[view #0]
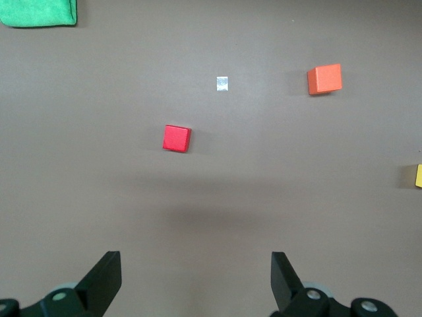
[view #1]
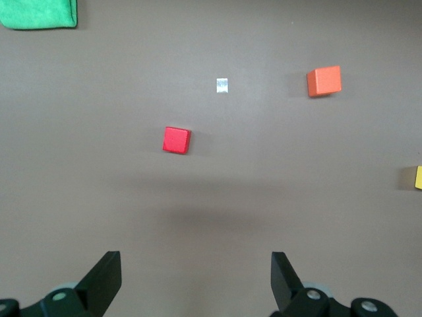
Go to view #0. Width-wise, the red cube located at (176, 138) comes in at 2.1 inches.
